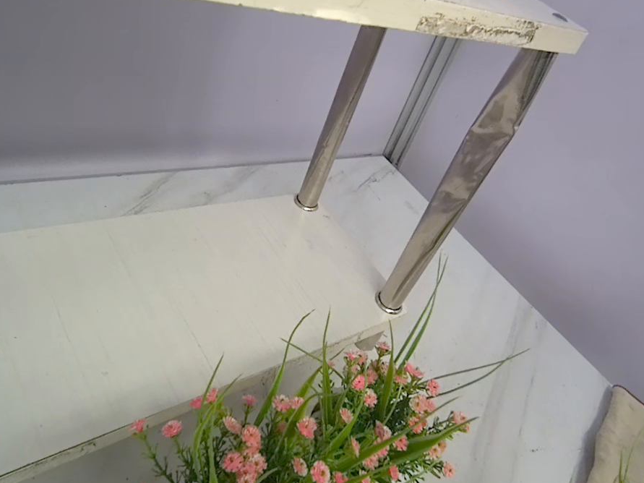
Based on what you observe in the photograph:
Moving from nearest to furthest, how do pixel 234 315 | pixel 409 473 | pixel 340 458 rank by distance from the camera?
pixel 340 458
pixel 409 473
pixel 234 315

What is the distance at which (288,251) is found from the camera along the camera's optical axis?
0.525m

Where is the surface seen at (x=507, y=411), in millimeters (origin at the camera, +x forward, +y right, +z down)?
(563, 217, 188)

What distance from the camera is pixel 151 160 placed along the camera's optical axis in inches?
26.50

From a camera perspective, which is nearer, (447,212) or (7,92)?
(447,212)

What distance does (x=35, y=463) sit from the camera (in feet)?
0.955

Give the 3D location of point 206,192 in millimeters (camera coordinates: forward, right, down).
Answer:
(661, -157, -59)

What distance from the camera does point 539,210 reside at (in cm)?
77.8

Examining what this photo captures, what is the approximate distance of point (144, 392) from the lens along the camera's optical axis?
349 millimetres

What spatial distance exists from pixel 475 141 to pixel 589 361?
1.686 ft

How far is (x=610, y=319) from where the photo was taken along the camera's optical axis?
72.2 cm

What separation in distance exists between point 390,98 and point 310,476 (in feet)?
2.420

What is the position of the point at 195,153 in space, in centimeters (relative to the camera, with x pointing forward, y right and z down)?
(70.7, -18.3, -11.6)

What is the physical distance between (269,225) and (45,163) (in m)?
0.284

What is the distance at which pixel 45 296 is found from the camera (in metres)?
0.376

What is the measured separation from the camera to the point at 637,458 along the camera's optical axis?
1.814 ft

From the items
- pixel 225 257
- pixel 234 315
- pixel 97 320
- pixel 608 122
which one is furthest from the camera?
pixel 608 122

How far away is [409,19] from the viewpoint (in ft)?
0.759

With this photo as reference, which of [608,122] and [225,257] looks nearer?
[225,257]

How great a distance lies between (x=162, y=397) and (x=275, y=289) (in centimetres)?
15.5

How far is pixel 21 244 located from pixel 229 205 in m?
0.207

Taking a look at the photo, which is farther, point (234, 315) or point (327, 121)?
point (327, 121)

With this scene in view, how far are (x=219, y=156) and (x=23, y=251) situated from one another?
0.371m
